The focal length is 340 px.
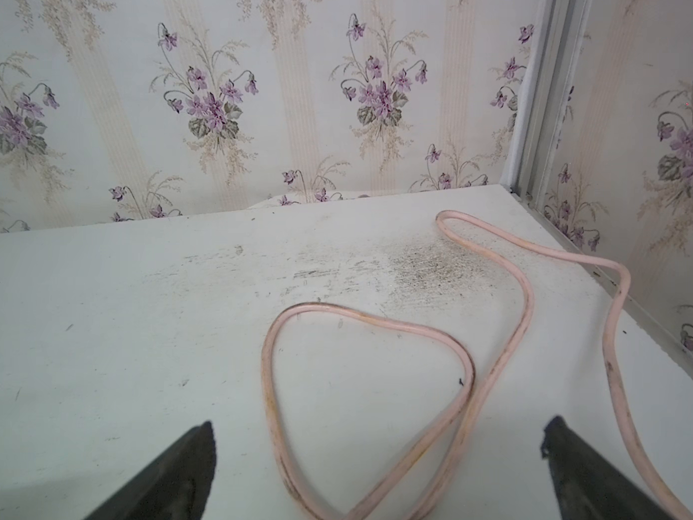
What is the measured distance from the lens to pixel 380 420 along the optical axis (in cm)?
21.9

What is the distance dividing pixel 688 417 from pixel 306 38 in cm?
49.5

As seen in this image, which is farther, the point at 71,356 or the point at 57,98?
the point at 57,98

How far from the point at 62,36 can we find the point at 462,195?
1.654ft

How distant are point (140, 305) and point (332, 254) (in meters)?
0.187

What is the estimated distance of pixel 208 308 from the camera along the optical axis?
32.1 centimetres

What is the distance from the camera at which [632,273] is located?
1.101 feet

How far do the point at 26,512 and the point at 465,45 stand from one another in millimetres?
571

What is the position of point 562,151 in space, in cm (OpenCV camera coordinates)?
(29.3, -13.6, 42.6)

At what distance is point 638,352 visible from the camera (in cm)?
23.3

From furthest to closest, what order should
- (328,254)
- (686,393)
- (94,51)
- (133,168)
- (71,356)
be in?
(133,168), (94,51), (328,254), (71,356), (686,393)

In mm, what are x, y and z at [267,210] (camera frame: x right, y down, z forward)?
(-103, -63, 464)

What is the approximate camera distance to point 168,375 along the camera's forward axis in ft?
0.873

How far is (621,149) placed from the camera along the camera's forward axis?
0.337 meters

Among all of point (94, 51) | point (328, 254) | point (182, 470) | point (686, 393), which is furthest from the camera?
point (94, 51)

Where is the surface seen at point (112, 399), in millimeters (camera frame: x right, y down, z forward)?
(-165, 93, 256)

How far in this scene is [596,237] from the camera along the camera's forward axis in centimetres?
38.1

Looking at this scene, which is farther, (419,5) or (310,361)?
(419,5)

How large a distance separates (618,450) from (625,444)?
0.012 meters

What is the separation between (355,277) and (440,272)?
84mm

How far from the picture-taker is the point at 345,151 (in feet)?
1.616

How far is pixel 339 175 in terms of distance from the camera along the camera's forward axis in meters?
0.509
